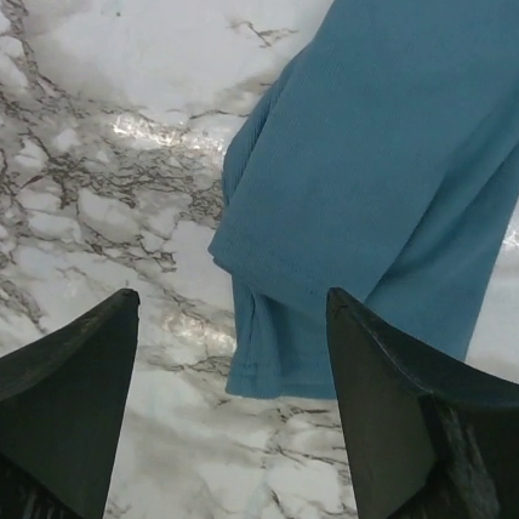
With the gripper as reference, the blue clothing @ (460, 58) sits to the right.
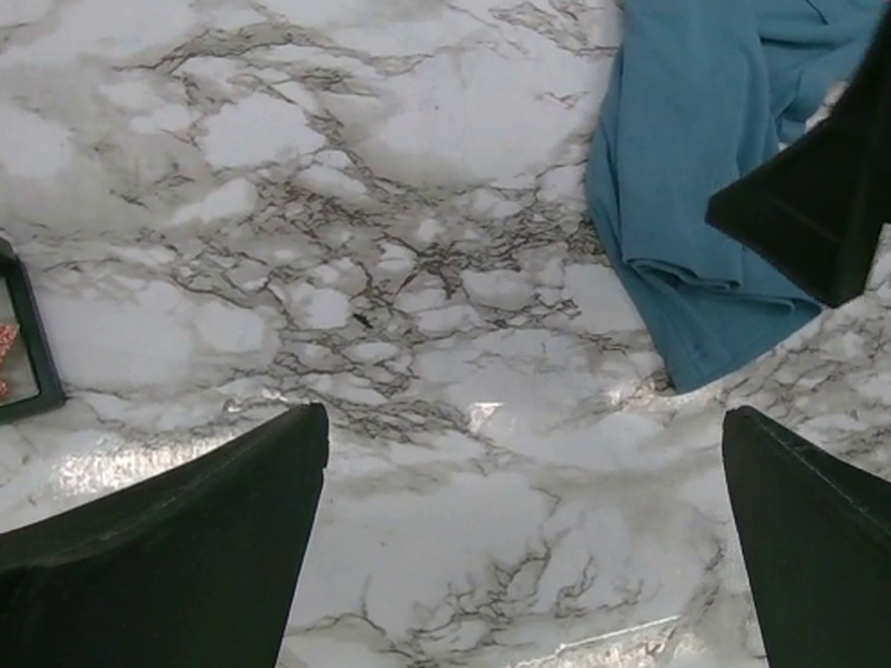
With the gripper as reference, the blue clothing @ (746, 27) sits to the right.
